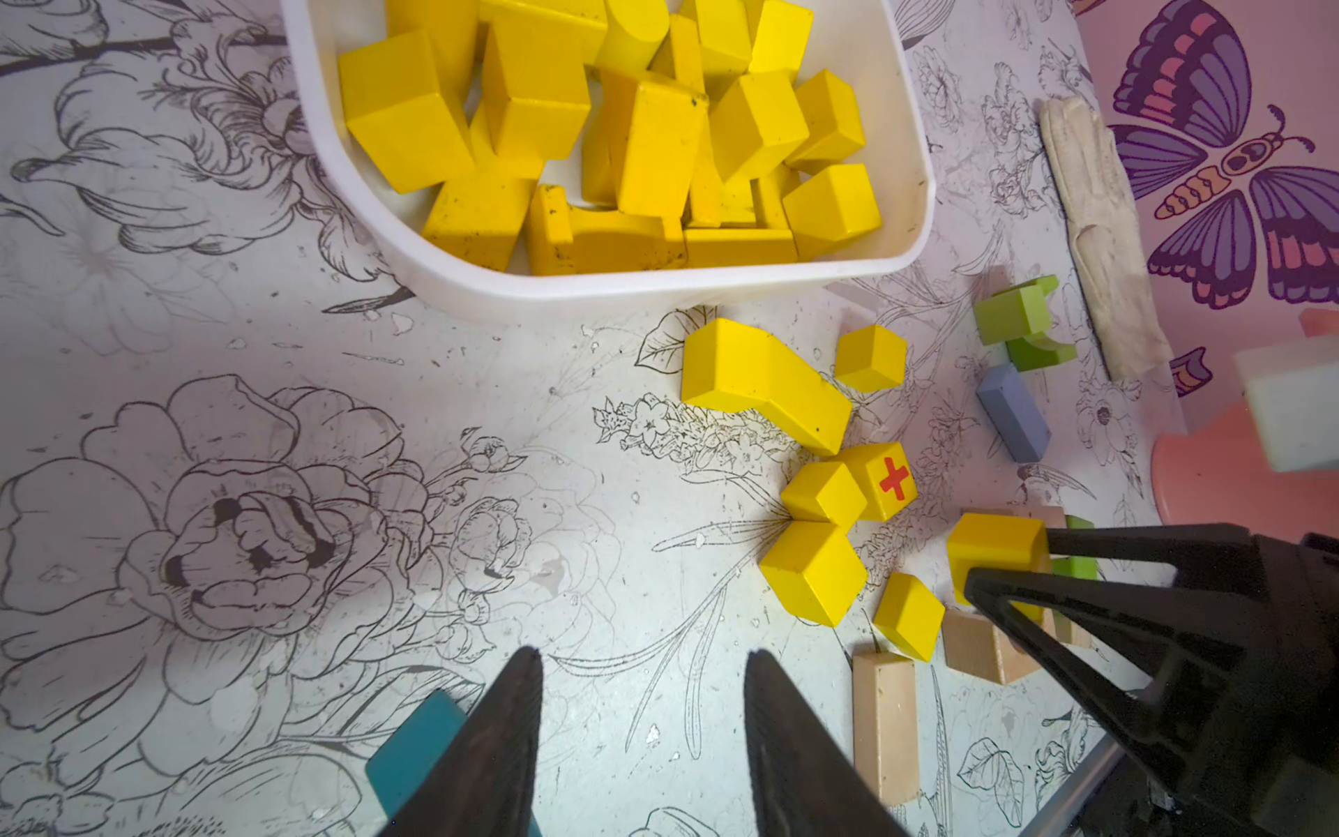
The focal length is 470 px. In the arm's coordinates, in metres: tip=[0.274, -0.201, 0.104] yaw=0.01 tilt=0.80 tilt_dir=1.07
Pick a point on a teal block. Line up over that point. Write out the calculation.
Teal block: pixel (402, 762)
Where the gripper would land: (535, 601)
Gap right in the image ≈ -0.041 m
Gap up in the image ≈ -0.041 m
Image right, in the arm's axes = (cos(yaw), sin(yaw)) = (cos(0.01), sin(0.01)) = (1.000, 0.010)
Image up, in the arm's axes = (-sin(yaw), cos(yaw)) = (-0.010, 1.000)
Move = gap right × image right + gap up × image up = -0.041 × (1.000, 0.010) + (-0.041) × (-0.010, 1.000) = (-0.041, -0.041) m
Target = tip + move = (0.274, -0.201) + (-0.041, -0.041) = (0.233, -0.242) m
Distance to move = √((-0.041)² + (-0.041)²) = 0.058 m
Lined up already (within 0.02 m)? 0.058 ≥ 0.02, so no
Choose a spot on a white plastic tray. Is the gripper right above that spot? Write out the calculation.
White plastic tray: pixel (853, 42)
Where the gripper would land: (535, 601)
Gap right in the image ≈ 0.133 m
Gap up in the image ≈ 0.247 m
Image right, in the arm's axes = (cos(yaw), sin(yaw)) = (cos(0.01), sin(0.01)) = (1.000, 0.010)
Image up, in the arm's axes = (-sin(yaw), cos(yaw)) = (-0.010, 1.000)
Move = gap right × image right + gap up × image up = 0.133 × (1.000, 0.010) + 0.247 × (-0.010, 1.000) = (0.131, 0.248) m
Target = tip + move = (0.274, -0.201) + (0.131, 0.248) = (0.405, 0.047) m
Distance to move = √(0.131² + 0.248²) = 0.280 m
Lined up (within 0.02 m)? 0.280 ≥ 0.02, so no
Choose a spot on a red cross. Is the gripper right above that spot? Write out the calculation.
Red cross: pixel (899, 475)
Where the gripper would land: (535, 601)
Gap right in the image ≈ 0.172 m
Gap up in the image ≈ 0.048 m
Image right, in the arm's axes = (cos(yaw), sin(yaw)) = (cos(0.01), sin(0.01)) = (1.000, 0.010)
Image up, in the arm's axes = (-sin(yaw), cos(yaw)) = (-0.010, 1.000)
Move = gap right × image right + gap up × image up = 0.172 × (1.000, 0.010) + 0.048 × (-0.010, 1.000) = (0.172, 0.050) m
Target = tip + move = (0.274, -0.201) + (0.172, 0.050) = (0.446, -0.151) m
Distance to move = √(0.172² + 0.050²) = 0.179 m
Lined up (within 0.02 m)? 0.179 ≥ 0.02, so no
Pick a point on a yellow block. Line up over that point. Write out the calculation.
Yellow block: pixel (406, 120)
Where the gripper would land: (535, 601)
Gap right in the image ≈ -0.057 m
Gap up in the image ≈ 0.143 m
Image right, in the arm's axes = (cos(yaw), sin(yaw)) = (cos(0.01), sin(0.01)) = (1.000, 0.010)
Image up, in the arm's axes = (-sin(yaw), cos(yaw)) = (-0.010, 1.000)
Move = gap right × image right + gap up × image up = -0.057 × (1.000, 0.010) + 0.143 × (-0.010, 1.000) = (-0.058, 0.142) m
Target = tip + move = (0.274, -0.201) + (-0.058, 0.142) = (0.216, -0.059) m
Distance to move = √((-0.058)² + 0.142²) = 0.153 m
Lined up already (within 0.02 m)? 0.153 ≥ 0.02, so no
